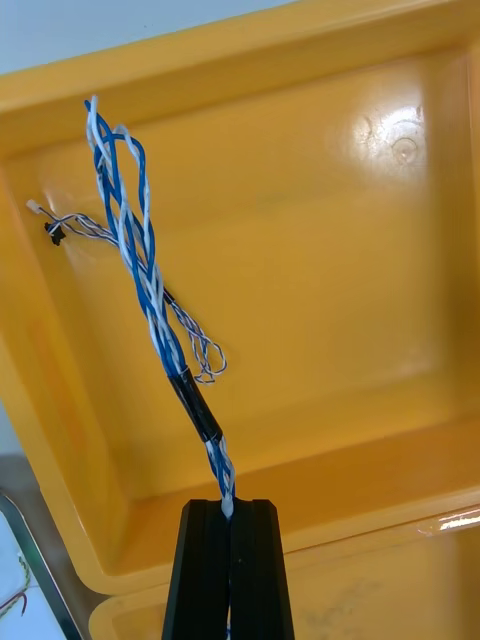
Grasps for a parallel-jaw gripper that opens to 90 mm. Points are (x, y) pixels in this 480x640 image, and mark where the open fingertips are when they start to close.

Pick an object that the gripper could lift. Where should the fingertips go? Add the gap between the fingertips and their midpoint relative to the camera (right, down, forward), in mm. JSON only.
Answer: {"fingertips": [[43, 200], [86, 244]], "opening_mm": 38, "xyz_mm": [-108, -63, 255]}

